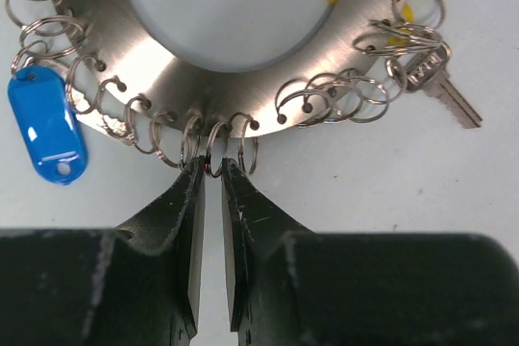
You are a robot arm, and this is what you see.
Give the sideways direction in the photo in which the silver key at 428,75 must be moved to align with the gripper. Left.
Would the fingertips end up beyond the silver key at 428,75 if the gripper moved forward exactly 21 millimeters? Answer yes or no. No.
